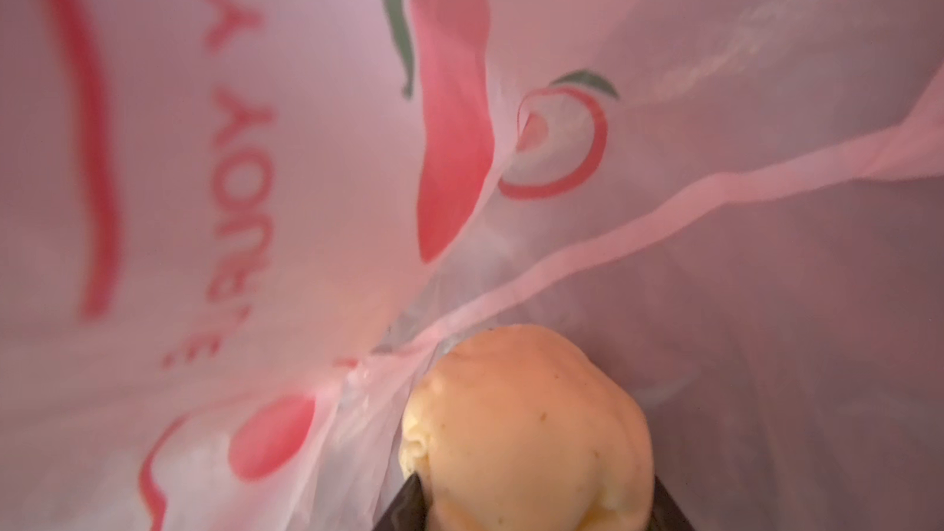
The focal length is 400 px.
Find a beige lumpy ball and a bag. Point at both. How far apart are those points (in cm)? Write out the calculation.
Beige lumpy ball: pixel (525, 435), depth ≈ 8.1 cm
Bag: pixel (867, 197), depth ≈ 9.4 cm
Offset in the image plane ≈ 9.4 cm
Depth offset = 9.4 - 8.1 = 1.3 cm
Straight-line distance = √(offset in the image plane² + depth offset²) = √(9.4² + 1.3²) = 9.5 cm
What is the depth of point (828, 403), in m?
0.093
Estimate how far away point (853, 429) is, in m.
0.090
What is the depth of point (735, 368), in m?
0.106
